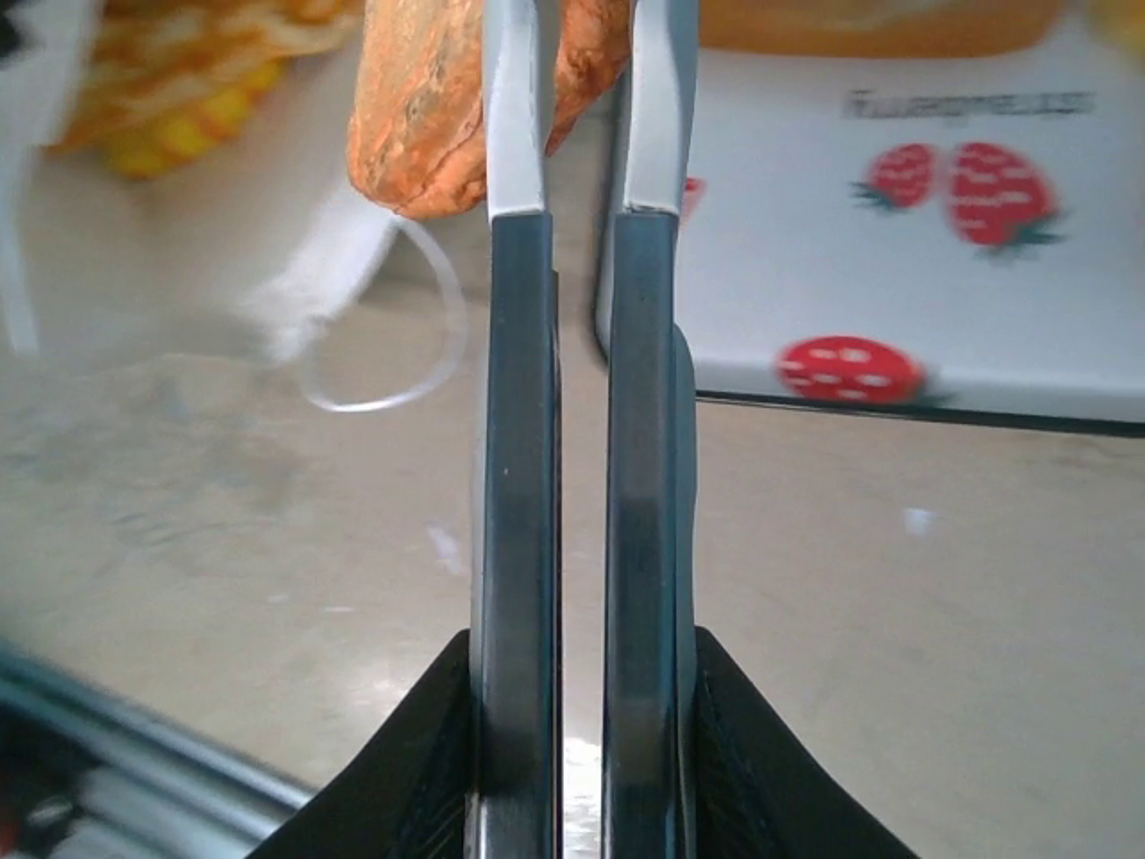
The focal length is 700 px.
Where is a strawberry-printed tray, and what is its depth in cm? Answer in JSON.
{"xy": [913, 231], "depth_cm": 34.8}
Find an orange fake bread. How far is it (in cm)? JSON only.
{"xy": [415, 147], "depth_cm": 15.8}
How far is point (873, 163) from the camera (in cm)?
35.7
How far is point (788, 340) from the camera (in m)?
0.355
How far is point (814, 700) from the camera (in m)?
0.334
